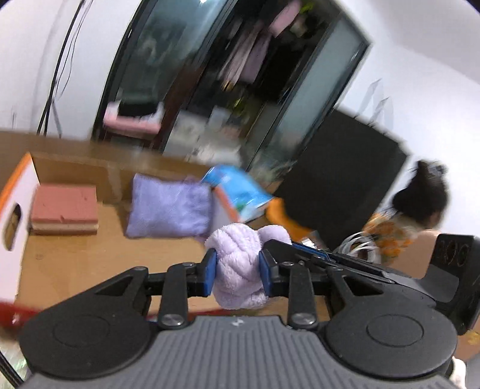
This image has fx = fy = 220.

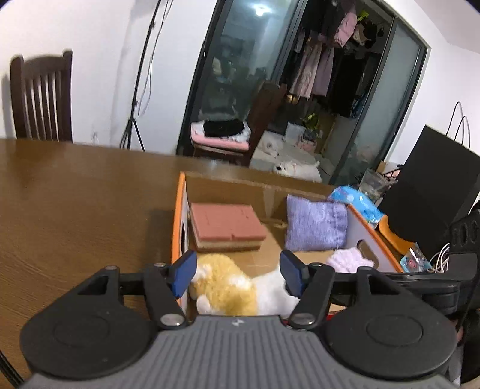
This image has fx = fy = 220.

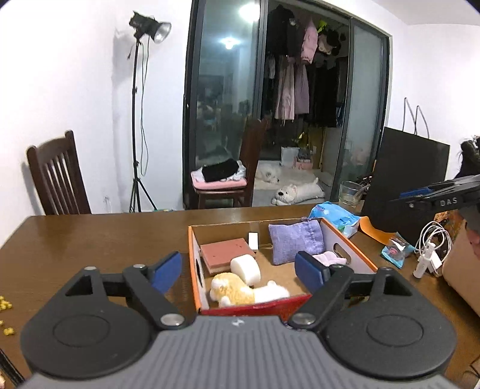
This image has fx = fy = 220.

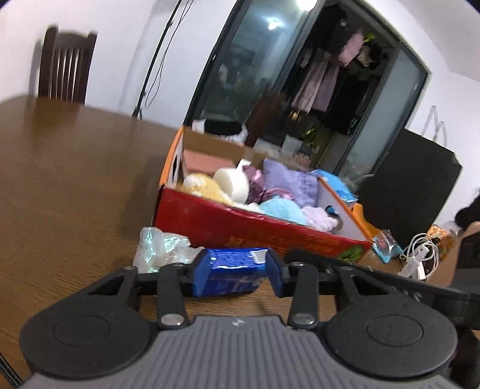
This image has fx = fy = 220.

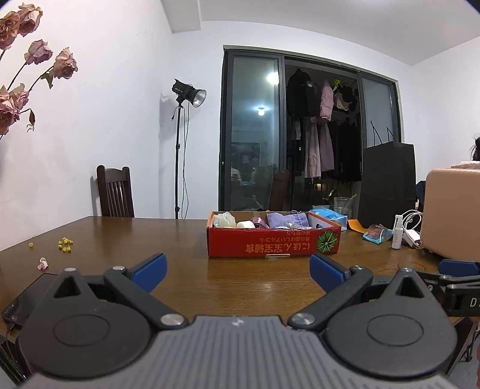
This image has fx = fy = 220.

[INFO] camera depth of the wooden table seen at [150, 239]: 591 millimeters
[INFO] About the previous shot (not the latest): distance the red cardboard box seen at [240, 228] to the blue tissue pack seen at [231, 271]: 63 millimeters
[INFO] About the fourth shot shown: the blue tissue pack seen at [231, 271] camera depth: 181 millimeters
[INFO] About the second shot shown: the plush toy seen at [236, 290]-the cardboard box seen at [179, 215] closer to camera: The plush toy
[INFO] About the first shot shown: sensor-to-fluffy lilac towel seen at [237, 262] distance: 139 millimeters
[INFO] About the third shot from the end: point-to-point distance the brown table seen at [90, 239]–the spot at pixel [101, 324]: 540 millimeters
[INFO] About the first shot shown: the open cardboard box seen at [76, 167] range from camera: 256 millimeters
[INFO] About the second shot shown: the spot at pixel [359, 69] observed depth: 2500 millimeters
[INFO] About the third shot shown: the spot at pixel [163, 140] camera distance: 1674 millimeters
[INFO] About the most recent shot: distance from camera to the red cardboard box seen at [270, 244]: 487 millimeters
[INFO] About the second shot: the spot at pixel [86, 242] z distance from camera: 235 millimeters
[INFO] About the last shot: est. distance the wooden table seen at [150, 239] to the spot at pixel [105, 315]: 583 millimeters
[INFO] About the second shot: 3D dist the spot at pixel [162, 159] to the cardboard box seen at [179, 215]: 279 millimeters
